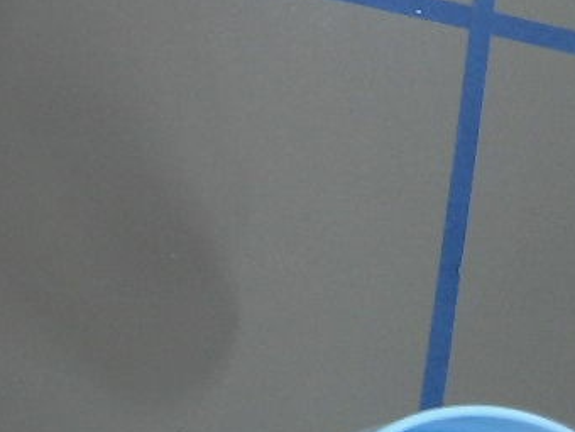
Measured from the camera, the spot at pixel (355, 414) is 31.4 cm away.
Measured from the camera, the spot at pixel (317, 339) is 30.9 cm away.
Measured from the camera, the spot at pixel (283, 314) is 30.5 cm away.
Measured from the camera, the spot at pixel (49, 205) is 27.6 cm away.
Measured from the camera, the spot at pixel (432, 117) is 32.4 cm away.
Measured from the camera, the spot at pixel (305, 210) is 30.7 cm away.
